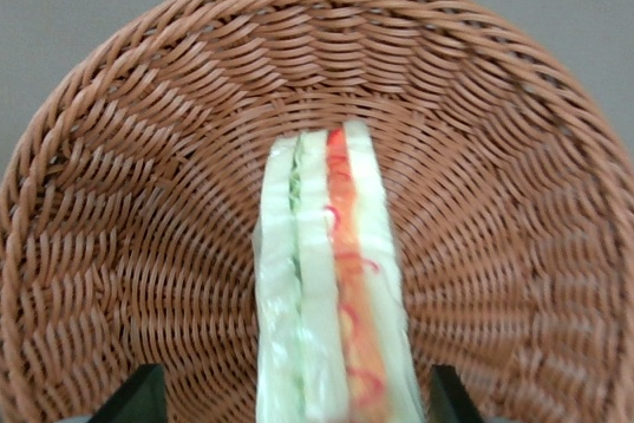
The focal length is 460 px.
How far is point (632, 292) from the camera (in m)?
0.19
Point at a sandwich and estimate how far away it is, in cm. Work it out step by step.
Position in the image: (332, 320)
Edge pixels: (259, 333), (403, 306)
Span in pixels = sqrt((403 - 259)^2 + (333 - 306)^2) = 147 px
Actual span ≈ 4.8 cm
Distance = focal length * actual span / span in pixels = 460 * 4.8 / 147 = 15.0 cm
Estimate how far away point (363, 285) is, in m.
0.15
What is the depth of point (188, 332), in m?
0.24
